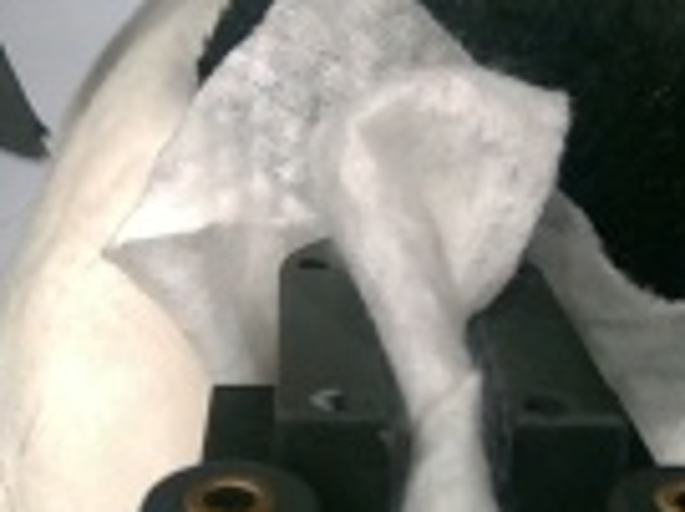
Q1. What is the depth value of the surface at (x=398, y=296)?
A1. Around 88 mm.

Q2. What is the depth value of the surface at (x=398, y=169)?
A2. Around 91 mm.

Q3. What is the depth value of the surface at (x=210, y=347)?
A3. Around 107 mm.

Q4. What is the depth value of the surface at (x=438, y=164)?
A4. Around 91 mm.

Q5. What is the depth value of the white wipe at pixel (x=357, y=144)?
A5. Around 90 mm.

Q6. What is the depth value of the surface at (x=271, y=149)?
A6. Around 102 mm.

